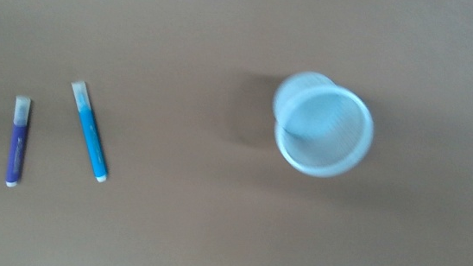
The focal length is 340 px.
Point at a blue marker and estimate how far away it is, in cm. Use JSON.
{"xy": [79, 87], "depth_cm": 40.9}
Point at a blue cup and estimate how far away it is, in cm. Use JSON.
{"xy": [324, 126], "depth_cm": 41.4}
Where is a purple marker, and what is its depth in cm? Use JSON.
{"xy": [22, 101], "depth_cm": 41.7}
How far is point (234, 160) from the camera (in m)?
0.445
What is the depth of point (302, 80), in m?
0.373
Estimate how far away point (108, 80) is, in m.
0.409
